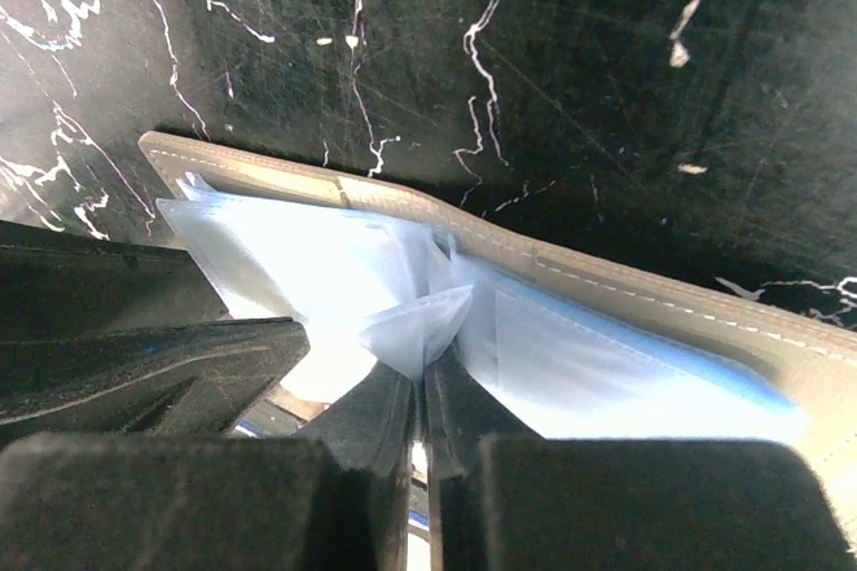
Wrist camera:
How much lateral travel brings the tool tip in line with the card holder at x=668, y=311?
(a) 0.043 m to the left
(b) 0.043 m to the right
b
